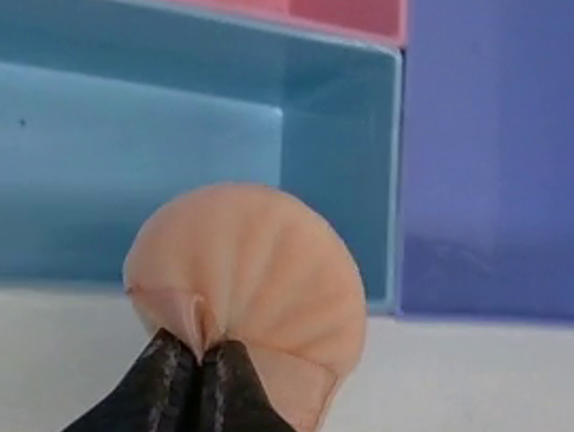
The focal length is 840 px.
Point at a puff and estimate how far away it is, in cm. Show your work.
Pixel: (230, 262)
Endpoints: (154, 216), (357, 357)
Size in pixels = √((357 − 154)² + (357 − 216)²) = 247 px
Actual size ≈ 4.3 cm
Distance from the camera = focal length × actual size / size in pixels = 840 × 4.3 / 247 = 14.6 cm
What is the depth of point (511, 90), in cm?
34.3
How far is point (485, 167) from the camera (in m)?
0.335
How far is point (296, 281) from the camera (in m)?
0.142
